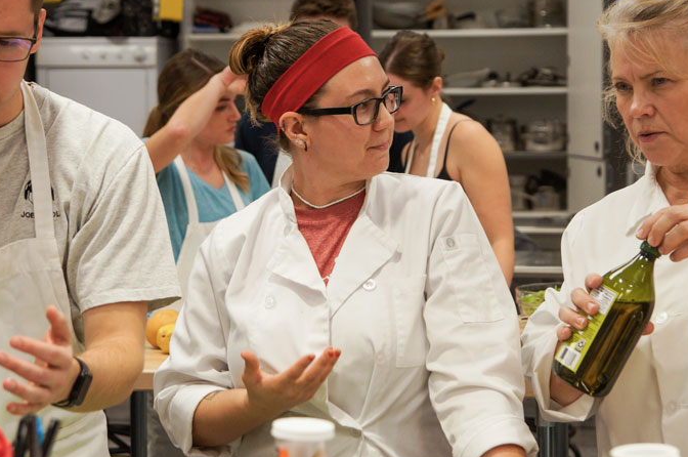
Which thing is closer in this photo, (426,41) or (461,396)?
(461,396)

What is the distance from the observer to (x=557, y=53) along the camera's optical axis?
7502 millimetres

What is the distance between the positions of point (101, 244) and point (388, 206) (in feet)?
1.79

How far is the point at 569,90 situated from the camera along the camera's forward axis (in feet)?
22.7

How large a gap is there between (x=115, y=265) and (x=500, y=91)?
219 inches

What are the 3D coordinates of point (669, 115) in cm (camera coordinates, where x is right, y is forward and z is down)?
(59, 177, -21)

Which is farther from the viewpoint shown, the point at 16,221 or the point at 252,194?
the point at 252,194

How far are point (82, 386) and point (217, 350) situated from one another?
16.8 inches

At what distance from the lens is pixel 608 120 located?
2.31 meters

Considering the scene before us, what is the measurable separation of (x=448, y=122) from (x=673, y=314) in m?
1.70

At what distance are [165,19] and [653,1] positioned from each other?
5.49m

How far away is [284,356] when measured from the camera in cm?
177

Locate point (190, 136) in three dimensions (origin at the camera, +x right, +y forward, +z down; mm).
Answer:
(-510, 3229, -305)

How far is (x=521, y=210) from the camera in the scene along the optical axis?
284 inches

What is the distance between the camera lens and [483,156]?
3217mm

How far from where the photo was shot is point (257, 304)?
5.97 ft

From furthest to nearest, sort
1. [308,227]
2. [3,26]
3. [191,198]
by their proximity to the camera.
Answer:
1. [191,198]
2. [308,227]
3. [3,26]

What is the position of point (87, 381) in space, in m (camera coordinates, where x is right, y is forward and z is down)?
(-0.38, 1.46, 0.23)

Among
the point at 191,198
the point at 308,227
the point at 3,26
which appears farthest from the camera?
the point at 191,198

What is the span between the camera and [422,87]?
3.42 meters

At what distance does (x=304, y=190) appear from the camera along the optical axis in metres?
1.98

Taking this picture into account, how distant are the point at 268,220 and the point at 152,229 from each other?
10.1 inches

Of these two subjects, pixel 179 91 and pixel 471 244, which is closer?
pixel 471 244
